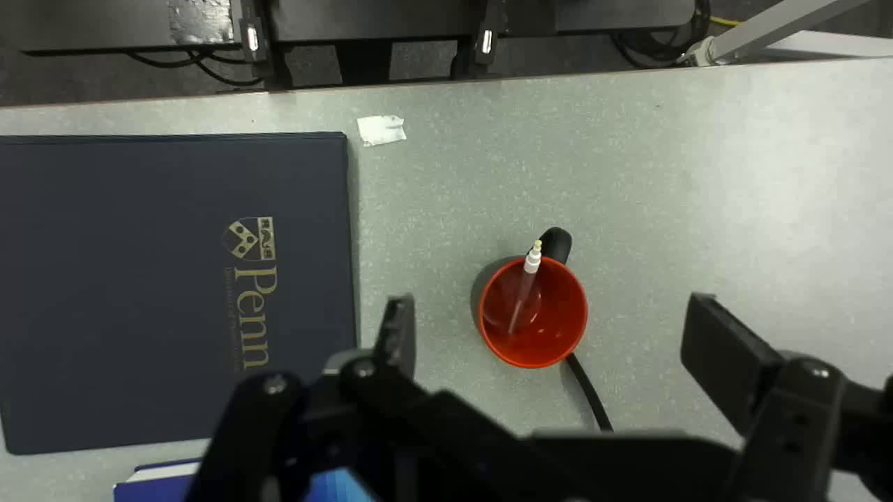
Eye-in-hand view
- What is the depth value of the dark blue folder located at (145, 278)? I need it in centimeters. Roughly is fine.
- About 43cm
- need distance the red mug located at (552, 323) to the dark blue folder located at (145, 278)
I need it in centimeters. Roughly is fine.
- About 35cm
